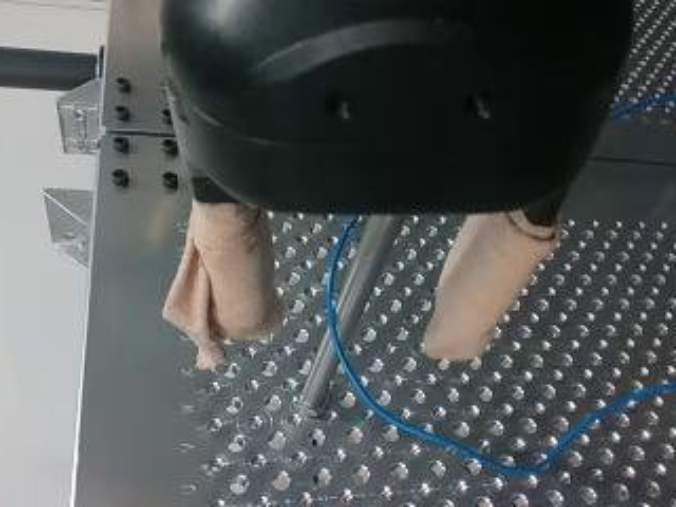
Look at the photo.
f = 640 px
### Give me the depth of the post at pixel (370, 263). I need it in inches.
9.3 in from the camera.

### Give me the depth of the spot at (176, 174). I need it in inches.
16.1 in from the camera.

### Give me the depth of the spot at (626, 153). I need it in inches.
21.3 in from the camera.

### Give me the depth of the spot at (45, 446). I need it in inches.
11.5 in from the camera.

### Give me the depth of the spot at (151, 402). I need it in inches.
12.4 in from the camera.

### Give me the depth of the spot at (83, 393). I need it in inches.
12.2 in from the camera.

